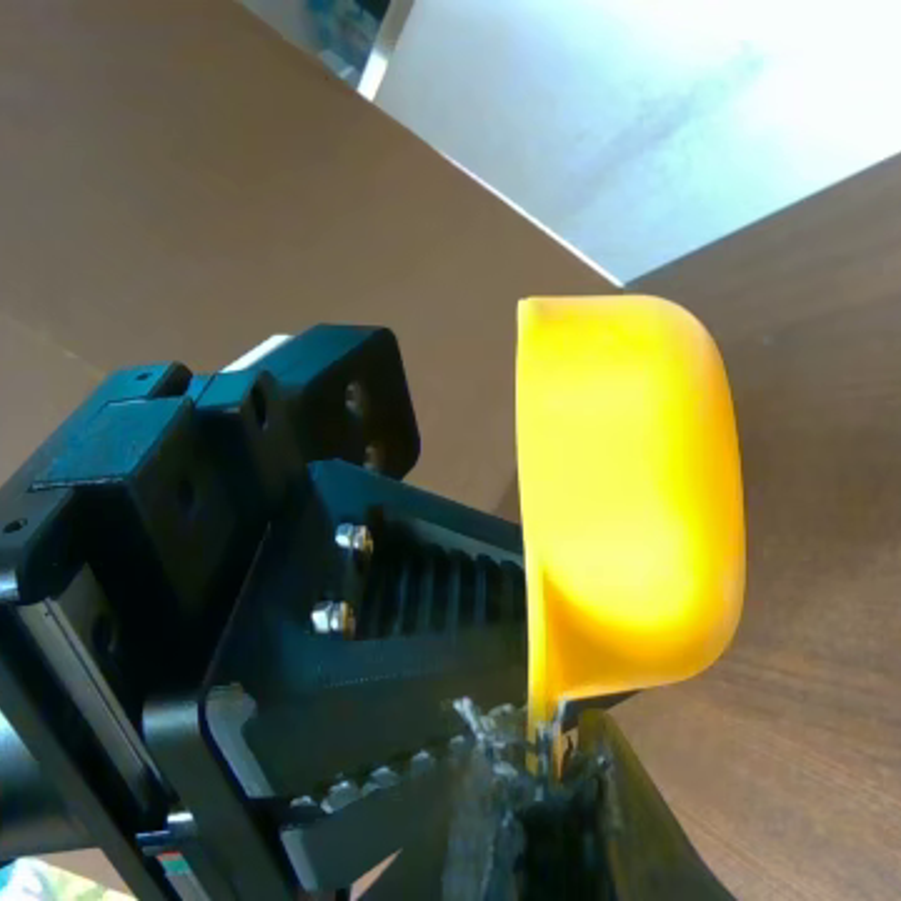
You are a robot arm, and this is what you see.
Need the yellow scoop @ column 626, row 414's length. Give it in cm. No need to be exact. It comes to about 5 cm.
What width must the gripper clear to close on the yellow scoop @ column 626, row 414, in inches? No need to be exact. 1 in wide.
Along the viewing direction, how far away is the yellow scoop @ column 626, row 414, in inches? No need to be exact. The yellow scoop @ column 626, row 414 sits about 4 in away.
